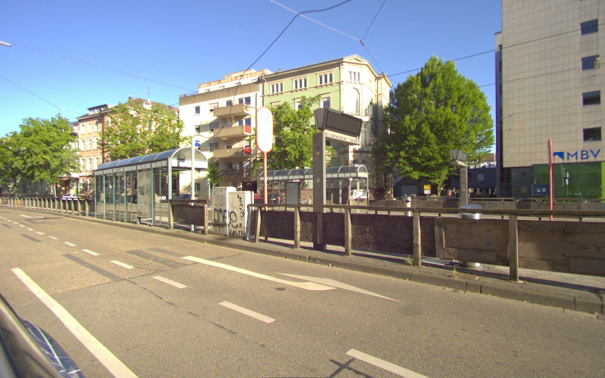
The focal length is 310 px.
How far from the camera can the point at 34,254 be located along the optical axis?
7668mm

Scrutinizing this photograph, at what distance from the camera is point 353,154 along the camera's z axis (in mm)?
34357

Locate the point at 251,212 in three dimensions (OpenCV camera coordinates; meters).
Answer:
(-1.28, 0.66, 8.76)

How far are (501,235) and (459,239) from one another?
0.58 metres

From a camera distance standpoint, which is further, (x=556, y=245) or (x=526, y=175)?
(x=526, y=175)

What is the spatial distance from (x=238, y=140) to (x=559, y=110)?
35548 mm

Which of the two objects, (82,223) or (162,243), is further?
(82,223)

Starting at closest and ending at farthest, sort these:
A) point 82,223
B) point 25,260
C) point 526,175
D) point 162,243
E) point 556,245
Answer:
point 556,245 → point 25,260 → point 162,243 → point 82,223 → point 526,175

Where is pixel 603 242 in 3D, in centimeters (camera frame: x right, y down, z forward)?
(388, 68, 400)

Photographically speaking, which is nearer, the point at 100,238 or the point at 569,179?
the point at 100,238

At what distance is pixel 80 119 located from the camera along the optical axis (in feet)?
197

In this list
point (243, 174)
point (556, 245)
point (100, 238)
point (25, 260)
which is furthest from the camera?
point (243, 174)

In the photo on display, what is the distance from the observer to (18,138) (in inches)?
1986

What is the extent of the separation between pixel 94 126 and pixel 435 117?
58803mm

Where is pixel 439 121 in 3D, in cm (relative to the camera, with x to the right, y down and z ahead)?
(1262, -578, 2800)

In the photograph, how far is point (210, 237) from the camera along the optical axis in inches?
364

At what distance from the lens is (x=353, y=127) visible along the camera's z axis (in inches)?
318

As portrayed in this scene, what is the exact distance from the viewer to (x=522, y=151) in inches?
1285

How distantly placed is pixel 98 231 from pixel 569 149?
38.7 m

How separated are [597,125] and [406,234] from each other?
3521cm

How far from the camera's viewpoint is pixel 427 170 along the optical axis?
104ft

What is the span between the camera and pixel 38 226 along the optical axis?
14671mm

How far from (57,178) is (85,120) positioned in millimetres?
11493
